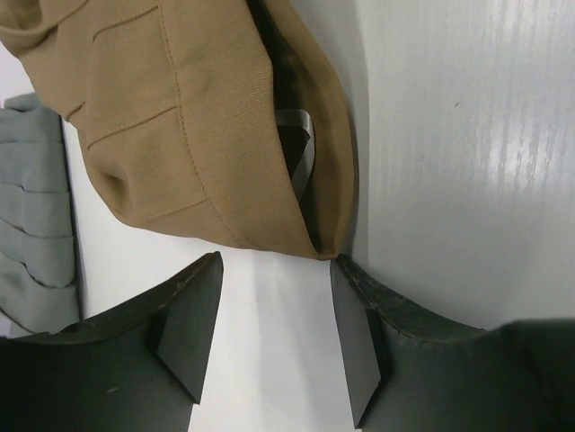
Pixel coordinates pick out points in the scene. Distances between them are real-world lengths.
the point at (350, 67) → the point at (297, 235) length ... 6.6 centimeters
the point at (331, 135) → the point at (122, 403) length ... 10.8 centimeters
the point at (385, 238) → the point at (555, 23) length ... 7.9 centimeters
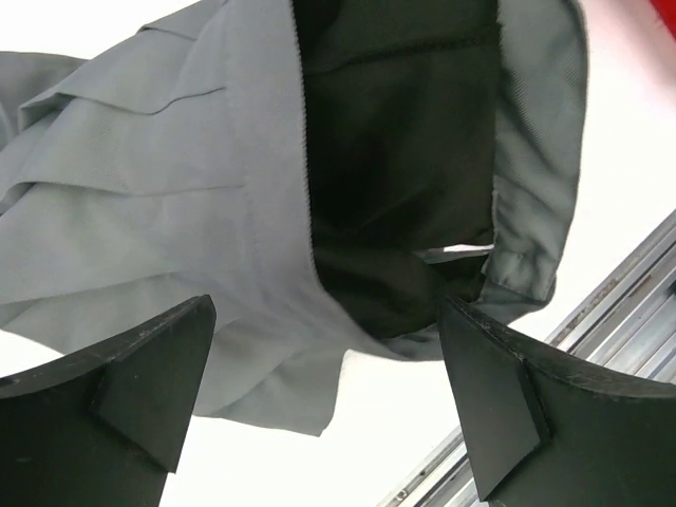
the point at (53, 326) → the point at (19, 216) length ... 7.2 centimeters
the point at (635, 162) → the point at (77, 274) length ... 43.0 centimeters
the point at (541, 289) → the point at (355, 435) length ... 18.1 centimeters
